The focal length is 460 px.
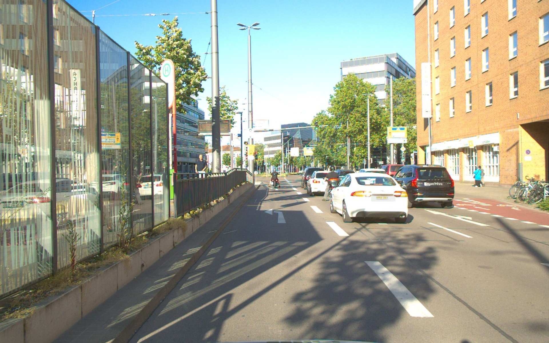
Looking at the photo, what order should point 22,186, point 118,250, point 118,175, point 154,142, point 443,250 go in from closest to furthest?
1. point 22,186
2. point 118,250
3. point 118,175
4. point 154,142
5. point 443,250

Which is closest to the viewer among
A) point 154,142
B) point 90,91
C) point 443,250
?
point 90,91

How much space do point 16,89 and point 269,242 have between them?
6.72m

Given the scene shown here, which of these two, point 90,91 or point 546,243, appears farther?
point 546,243

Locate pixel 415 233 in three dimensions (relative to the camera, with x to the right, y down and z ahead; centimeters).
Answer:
(338, 153, 1146)

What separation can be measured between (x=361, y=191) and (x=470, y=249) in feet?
13.5

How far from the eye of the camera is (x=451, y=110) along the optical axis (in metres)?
45.7

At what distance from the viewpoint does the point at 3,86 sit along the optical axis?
11.6 ft

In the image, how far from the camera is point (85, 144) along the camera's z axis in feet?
16.6

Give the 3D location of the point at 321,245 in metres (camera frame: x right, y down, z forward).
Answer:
(0.88, 1.51, 9.57)

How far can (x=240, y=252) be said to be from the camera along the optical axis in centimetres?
856

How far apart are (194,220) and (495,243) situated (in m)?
6.58

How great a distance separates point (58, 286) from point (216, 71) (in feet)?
49.0

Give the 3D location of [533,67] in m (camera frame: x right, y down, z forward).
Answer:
(17.09, -6.47, 30.93)

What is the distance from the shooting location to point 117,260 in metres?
5.43

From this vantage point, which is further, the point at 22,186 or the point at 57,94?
the point at 57,94

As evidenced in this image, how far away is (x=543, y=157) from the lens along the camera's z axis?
3276 centimetres

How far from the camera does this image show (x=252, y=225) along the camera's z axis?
12.9 metres

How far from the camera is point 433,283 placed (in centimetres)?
642

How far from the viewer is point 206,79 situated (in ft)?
48.7

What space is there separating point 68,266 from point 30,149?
1.23 m

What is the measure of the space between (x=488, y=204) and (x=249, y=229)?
45.6 feet

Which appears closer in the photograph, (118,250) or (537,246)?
(118,250)
